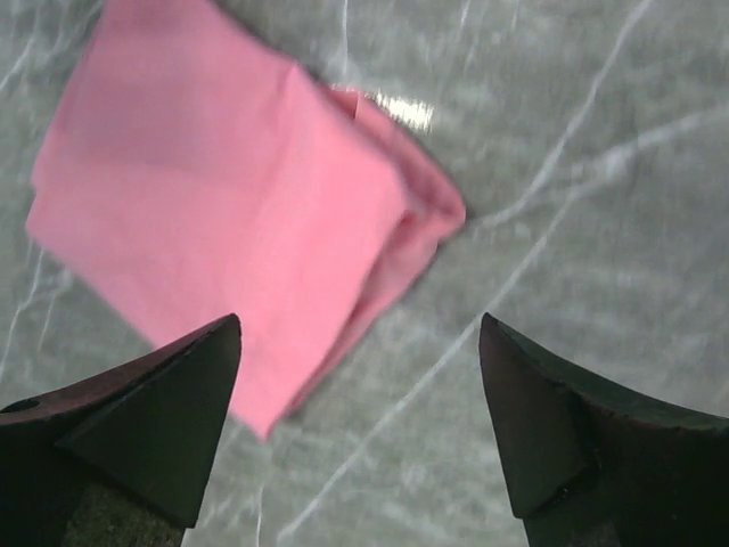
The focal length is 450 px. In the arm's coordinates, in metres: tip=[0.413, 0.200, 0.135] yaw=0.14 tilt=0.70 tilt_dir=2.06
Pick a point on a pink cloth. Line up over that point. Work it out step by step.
Pink cloth: pixel (211, 185)
Where the gripper would land: (417, 264)
Gap right in the picture ≈ -0.125 m
Gap up in the picture ≈ 0.043 m
Picture right, in the arm's axes = (cos(yaw), sin(yaw)) = (cos(0.14), sin(0.14)) = (0.990, 0.140)
Picture up, in the arm's axes = (-sin(yaw), cos(yaw)) = (-0.140, 0.990)
Move = gap right * picture right + gap up * picture up = -0.125 * (0.990, 0.140) + 0.043 * (-0.140, 0.990) = (-0.130, 0.025) m
New position = tip + move = (0.413, 0.200) + (-0.130, 0.025) = (0.283, 0.225) m
Distance to move = sqrt((-0.130)^2 + 0.025^2) = 0.132 m
Lined up before the move (within 0.02 m)? 0.132 >= 0.02, so no
